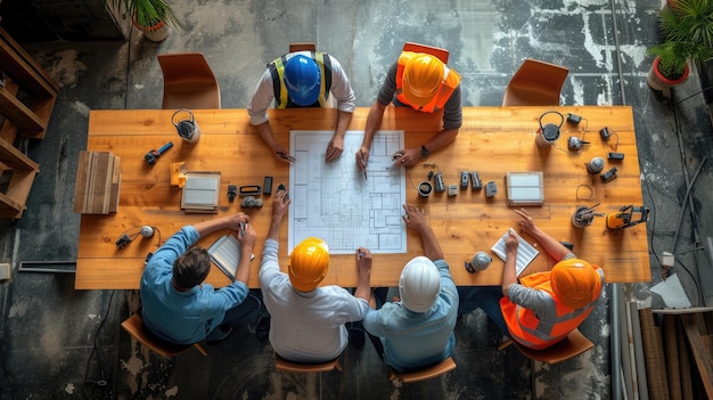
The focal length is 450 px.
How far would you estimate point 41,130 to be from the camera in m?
3.52

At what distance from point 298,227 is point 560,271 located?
1379 mm

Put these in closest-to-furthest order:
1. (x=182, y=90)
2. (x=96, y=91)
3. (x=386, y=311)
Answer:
(x=386, y=311), (x=182, y=90), (x=96, y=91)

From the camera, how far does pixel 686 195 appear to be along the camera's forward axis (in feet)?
11.4

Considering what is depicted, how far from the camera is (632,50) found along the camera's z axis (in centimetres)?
379

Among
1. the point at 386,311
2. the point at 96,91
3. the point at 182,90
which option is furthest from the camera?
the point at 96,91

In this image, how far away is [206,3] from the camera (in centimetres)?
385

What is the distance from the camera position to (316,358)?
7.91ft

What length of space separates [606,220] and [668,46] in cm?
179

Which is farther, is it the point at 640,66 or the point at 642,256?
the point at 640,66

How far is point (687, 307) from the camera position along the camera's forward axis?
329 centimetres

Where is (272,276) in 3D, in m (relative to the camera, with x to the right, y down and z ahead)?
(-0.43, 0.39, 2.30)

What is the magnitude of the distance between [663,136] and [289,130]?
3045 millimetres

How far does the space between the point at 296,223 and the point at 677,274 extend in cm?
294

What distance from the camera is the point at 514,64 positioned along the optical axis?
147 inches

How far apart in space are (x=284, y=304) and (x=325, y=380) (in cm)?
121

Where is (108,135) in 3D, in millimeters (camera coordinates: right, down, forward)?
(-1469, -385, 2639)

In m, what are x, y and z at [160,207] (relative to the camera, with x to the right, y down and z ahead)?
(-1.13, 0.05, 2.55)

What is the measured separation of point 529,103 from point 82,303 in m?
3.52

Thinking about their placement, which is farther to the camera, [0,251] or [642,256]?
[0,251]

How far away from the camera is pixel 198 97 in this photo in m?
3.08

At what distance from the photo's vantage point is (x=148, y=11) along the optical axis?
3123mm
